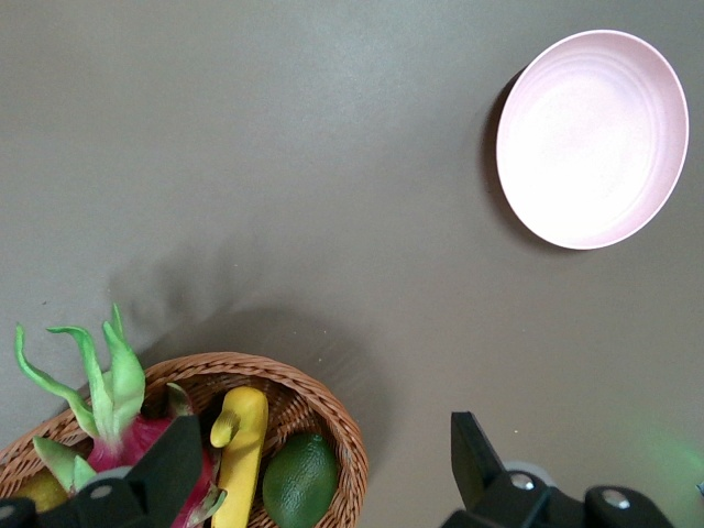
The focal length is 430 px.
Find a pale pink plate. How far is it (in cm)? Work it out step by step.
Position in the image: (592, 136)
Edges: (592, 31), (592, 248)
Span in pixels = 248 - 31 = 217 px
Physical span ≈ 19.7 cm
Depth = focal length × physical span / span in pixels = 430 × 19.7 / 217 = 39.0 cm
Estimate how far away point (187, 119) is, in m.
0.357
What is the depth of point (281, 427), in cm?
40.9
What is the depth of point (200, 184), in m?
0.369
